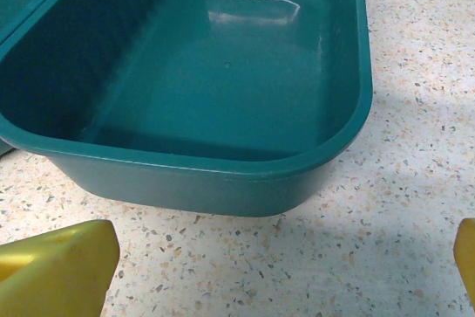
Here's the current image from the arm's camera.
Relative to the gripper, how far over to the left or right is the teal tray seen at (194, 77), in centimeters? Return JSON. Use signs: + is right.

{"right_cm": -6.0}

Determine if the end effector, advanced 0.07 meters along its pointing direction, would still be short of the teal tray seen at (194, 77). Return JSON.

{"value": true}

